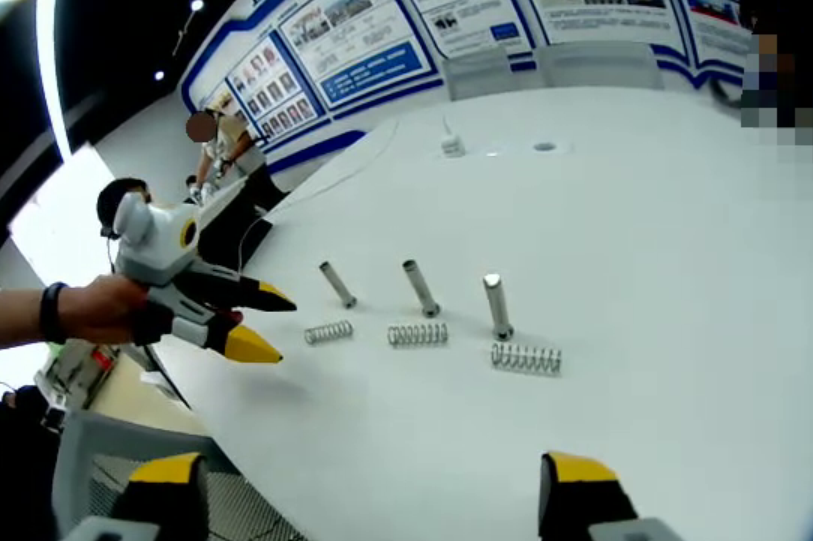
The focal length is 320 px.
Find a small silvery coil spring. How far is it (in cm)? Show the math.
Pixel: (431, 333)
Edge pixels: (387, 336), (447, 332)
Size in the image = sqrt((447 - 387)**2 + (336 - 332)**2) = 60 px
Actual size ~ 5.3 cm
Depth = focal length * actual size / size in the image = 320 * 5.3 / 60 = 28.3 cm
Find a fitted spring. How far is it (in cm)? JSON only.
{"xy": [534, 360], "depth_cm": 19.9}
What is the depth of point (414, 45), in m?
1.655
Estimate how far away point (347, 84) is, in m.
2.194
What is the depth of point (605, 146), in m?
0.355
